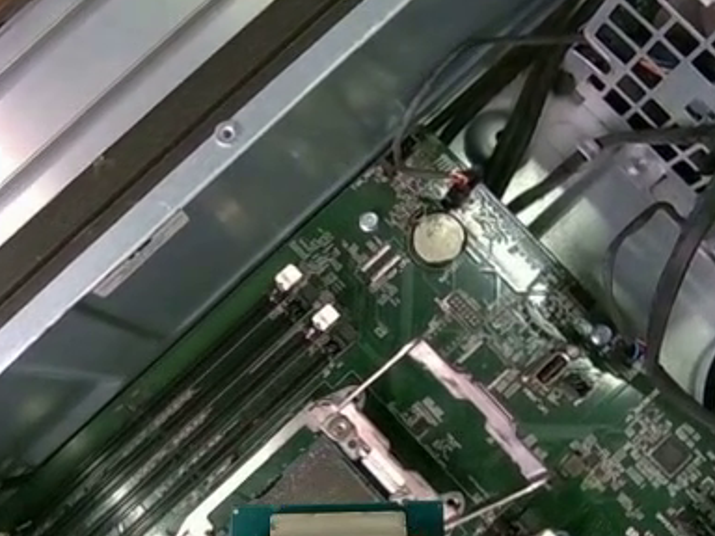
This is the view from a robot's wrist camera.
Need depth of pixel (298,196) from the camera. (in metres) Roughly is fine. Approximately 0.26 m
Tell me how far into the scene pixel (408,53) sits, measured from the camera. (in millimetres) Approximately 213 mm
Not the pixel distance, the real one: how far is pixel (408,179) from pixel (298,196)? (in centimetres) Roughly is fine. Approximately 6 cm
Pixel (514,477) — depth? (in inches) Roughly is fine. Approximately 11 in
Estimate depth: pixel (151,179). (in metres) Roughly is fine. Approximately 0.14 m
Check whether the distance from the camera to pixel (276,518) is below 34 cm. Yes
